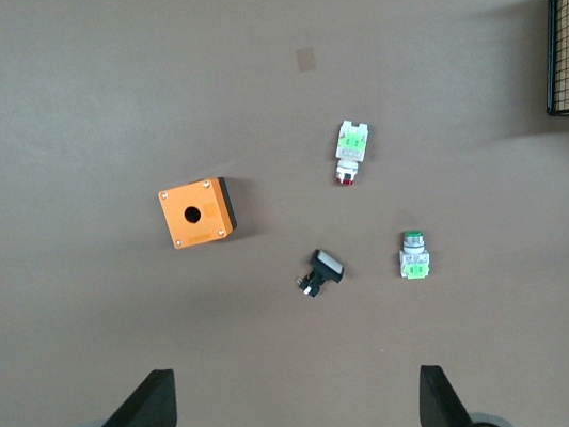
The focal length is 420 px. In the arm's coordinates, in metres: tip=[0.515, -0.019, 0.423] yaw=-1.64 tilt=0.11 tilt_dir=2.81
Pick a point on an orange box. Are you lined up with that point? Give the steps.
Orange box: at (199, 210)
Where the gripper would land: (327, 207)
Error right in the image ≈ -0.163 m
Error up in the image ≈ 0.008 m
Image right, in the arm's axes = (cos(yaw), sin(yaw)) = (cos(-1.64), sin(-1.64)) = (-0.069, -0.998)
Image up, in the arm's axes = (-sin(yaw), cos(yaw)) = (0.998, -0.069)
Move = error right · image right + error up · image up = -0.163 · (-0.069, -0.998) + 0.008 · (0.998, -0.069) = (0.019, 0.162) m
Target = tip + move = (0.515, -0.019) + (0.019, 0.162) = (0.534, 0.143) m
Distance to move = √(0.019² + 0.162²) = 0.163 m
Lined up (within 0.02 m)? 0.163 ≥ 0.02, so no
